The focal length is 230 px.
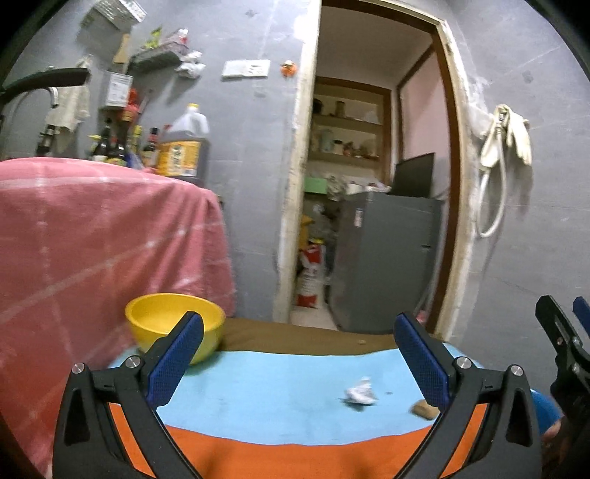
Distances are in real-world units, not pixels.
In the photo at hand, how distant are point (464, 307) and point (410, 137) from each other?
4.564 ft

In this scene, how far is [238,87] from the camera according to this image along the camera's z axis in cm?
64.0

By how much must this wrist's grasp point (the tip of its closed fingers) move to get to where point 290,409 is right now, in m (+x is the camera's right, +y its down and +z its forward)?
(-0.006, 0.140, 0.070)

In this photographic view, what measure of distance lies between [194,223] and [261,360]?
328mm

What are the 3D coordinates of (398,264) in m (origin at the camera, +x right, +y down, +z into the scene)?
(0.548, 0.083, 1.125)

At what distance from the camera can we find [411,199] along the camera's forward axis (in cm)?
107.2

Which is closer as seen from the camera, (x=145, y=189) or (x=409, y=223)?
(x=145, y=189)

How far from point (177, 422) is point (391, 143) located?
224.2 centimetres

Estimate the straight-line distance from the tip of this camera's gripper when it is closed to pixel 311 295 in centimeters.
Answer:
157.3

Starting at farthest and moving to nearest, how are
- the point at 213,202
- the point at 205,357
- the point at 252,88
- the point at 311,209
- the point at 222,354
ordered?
the point at 311,209 → the point at 252,88 → the point at 213,202 → the point at 222,354 → the point at 205,357

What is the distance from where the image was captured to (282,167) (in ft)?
2.269

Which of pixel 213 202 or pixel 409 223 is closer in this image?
pixel 213 202

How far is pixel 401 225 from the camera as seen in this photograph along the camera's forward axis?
1090mm

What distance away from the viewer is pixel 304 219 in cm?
164.9

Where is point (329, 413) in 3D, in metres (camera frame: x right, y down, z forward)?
(0.036, 0.181, 0.199)

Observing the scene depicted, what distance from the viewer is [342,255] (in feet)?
4.666

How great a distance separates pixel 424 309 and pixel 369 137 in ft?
5.310

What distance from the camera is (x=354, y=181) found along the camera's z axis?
6.483 feet

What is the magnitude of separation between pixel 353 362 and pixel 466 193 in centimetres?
84.4

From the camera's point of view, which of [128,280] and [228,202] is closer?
[128,280]

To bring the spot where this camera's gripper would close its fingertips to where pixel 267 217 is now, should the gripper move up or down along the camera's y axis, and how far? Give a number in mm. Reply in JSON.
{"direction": "up", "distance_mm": 132}

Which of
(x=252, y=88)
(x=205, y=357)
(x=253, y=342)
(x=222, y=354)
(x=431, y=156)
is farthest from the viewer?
(x=431, y=156)

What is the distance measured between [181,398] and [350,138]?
86.43 inches

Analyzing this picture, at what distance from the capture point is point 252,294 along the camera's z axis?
75.1 centimetres

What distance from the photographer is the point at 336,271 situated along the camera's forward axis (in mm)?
1498

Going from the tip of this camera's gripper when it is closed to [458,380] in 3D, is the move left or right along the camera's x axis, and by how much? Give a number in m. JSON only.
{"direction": "right", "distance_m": 0.056}

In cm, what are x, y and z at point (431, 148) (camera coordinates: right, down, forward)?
(89.4, -66.1, 119.2)
